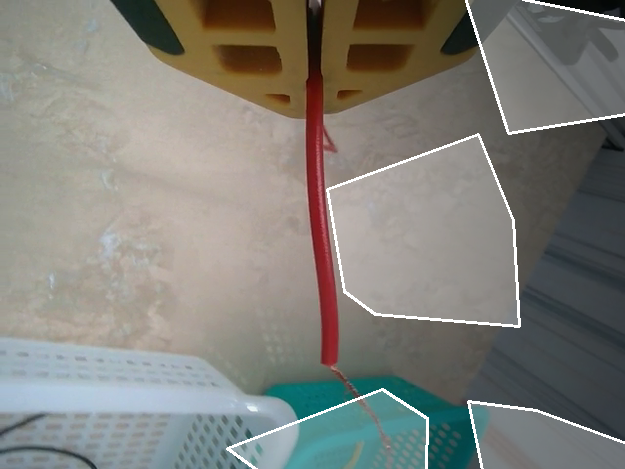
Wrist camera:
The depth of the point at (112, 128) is 240 mm.
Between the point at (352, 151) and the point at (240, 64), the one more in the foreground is the point at (240, 64).
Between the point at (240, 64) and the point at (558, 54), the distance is 457 mm.
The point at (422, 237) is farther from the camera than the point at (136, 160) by 161 mm.
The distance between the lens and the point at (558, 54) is 403 mm.
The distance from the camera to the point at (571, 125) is 475 mm.
